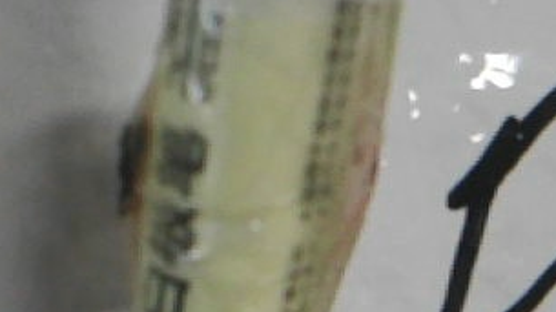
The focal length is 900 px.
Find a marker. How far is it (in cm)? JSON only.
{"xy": [267, 99], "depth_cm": 6.8}
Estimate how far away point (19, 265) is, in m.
0.112
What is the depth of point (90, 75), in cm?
11.4
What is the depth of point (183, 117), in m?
0.071
